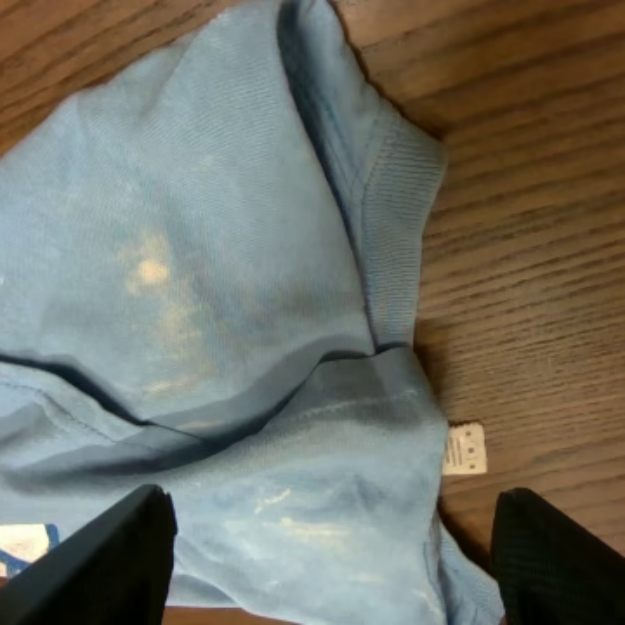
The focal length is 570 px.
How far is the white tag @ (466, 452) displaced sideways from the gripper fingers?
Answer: 49 mm right.
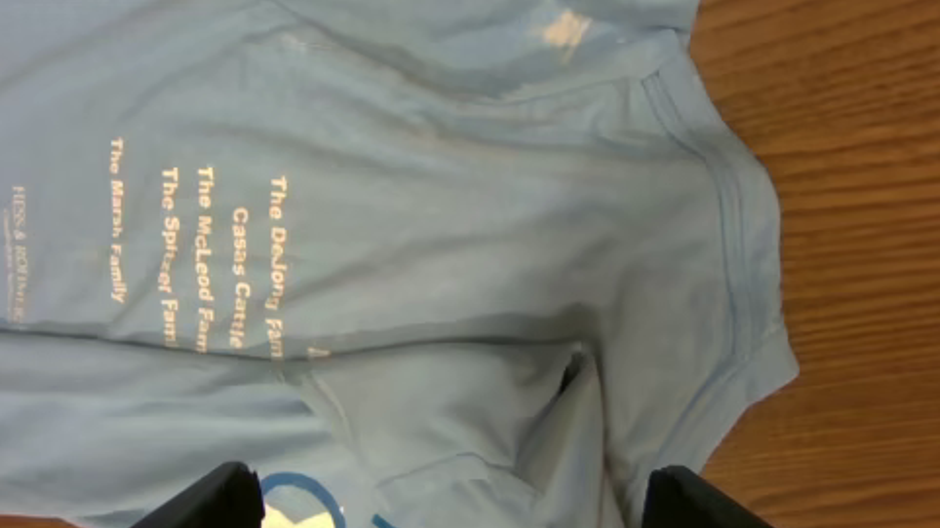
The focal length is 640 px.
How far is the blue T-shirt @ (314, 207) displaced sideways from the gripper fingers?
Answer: 69 mm left.
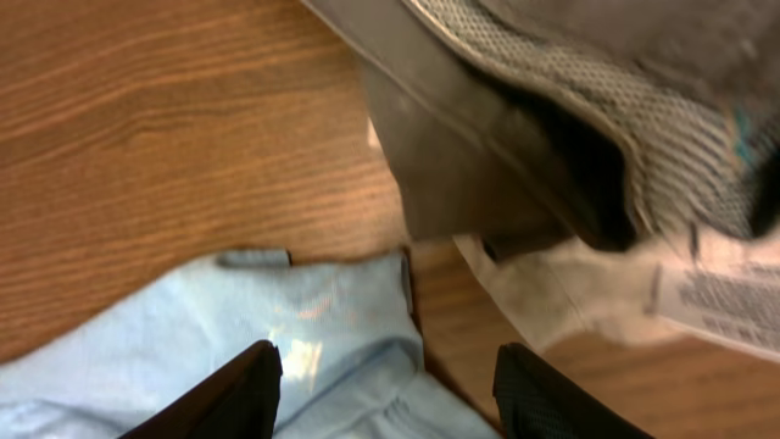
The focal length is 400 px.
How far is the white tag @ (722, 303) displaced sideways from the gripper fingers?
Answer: 105 mm right.
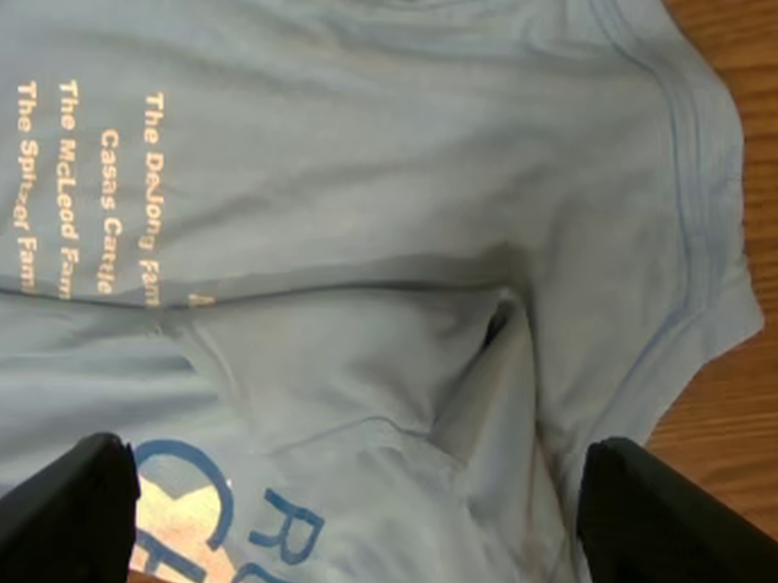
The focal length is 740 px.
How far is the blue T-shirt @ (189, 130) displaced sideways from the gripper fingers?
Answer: 73 mm left.
